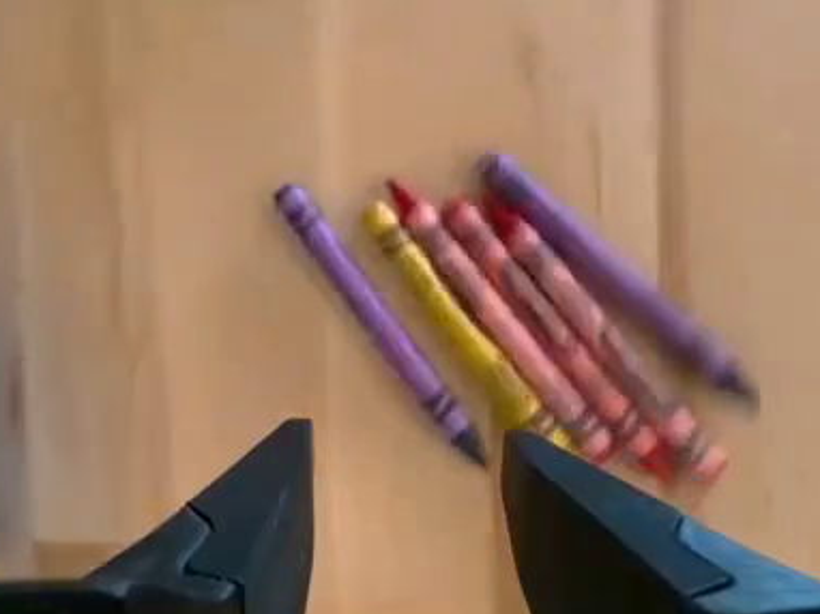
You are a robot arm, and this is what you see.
<question>In a horizontally flipped copy of this photo, which side would the purple crayon at (297, 207) be on compared with the red crayon at (464, 220), left or right?
1) right
2) left</question>
<answer>1</answer>
<question>If you swept your eyes down from the top edge of the picture, which of the yellow crayon at (522, 413) or the red-pink crayon at (464, 278) would you come to first?
1) the yellow crayon
2) the red-pink crayon</question>
<answer>2</answer>
<question>Suppose a light puff of air blows the purple crayon at (297, 207) slightly toward the camera's right. Do the purple crayon at (297, 207) and the red crayon at (464, 220) end up closer together or further apart?
1) further apart
2) closer together</question>
<answer>2</answer>
<question>Working up from the photo's lower edge, would the purple crayon at (297, 207) be met later than the yellow crayon at (522, 413)?
1) yes
2) no</question>
<answer>1</answer>
